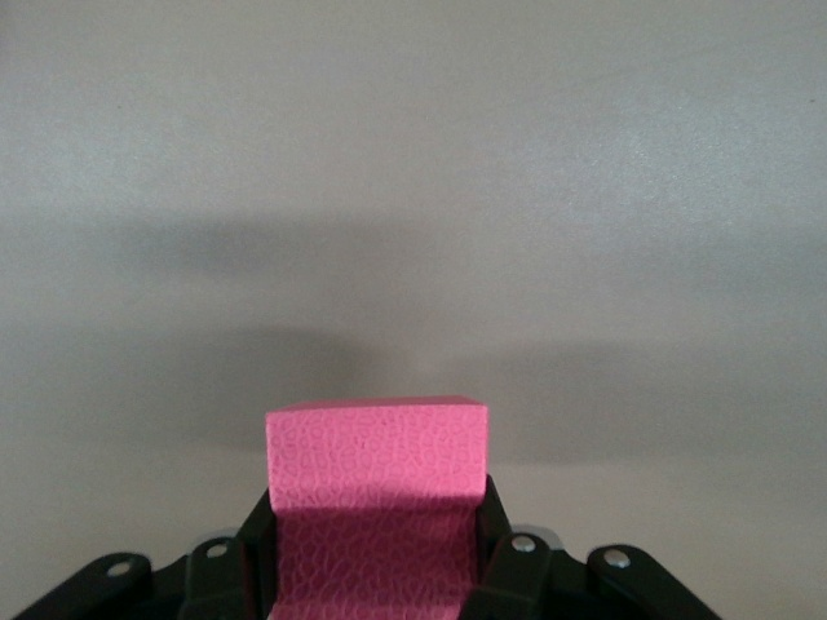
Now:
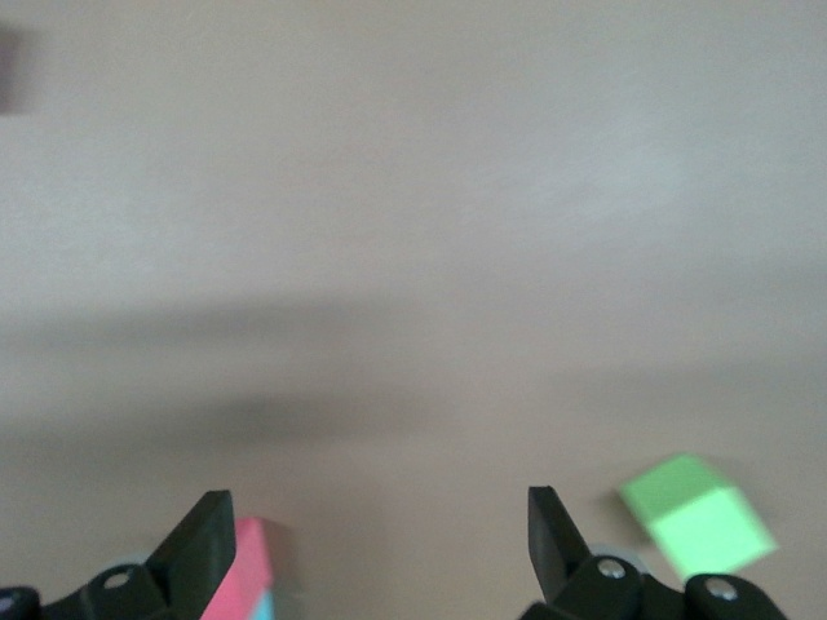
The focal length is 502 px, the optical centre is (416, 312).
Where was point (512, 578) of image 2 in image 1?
out of view
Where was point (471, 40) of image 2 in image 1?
[647, 49]
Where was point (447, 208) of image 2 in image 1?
[573, 293]
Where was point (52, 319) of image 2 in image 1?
[6, 380]
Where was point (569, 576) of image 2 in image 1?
on the gripper
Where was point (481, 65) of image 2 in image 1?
[656, 89]
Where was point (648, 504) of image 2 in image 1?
out of view
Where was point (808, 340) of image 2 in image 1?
out of view
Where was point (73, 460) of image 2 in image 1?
[27, 558]
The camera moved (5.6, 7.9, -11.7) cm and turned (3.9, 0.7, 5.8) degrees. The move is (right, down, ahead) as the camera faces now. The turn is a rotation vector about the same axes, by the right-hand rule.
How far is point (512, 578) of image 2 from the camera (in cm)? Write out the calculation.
Match in image 1: out of view, so can't triangulate
Estimated depth ≈ 42.4 cm
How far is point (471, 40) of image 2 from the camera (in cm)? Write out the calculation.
Match in image 1: (647, 49)
Lens distortion: small
With the camera's turn undone = (647, 49) rotated by (-3.9, -0.7, -5.8) degrees = (607, 72)
Shift in x = 607 - 471 = 136 px
Pixels from centre = 607 - 416 = 191 px
Depth = (focal length · move right - pixels from centre · move ahead) / shift = (502 · 5.6 - 191 · (-11.7)) / 136 = (2811.2 - (-2234.7)) / 136 = 5045.9 / 136 = 37.1 cm
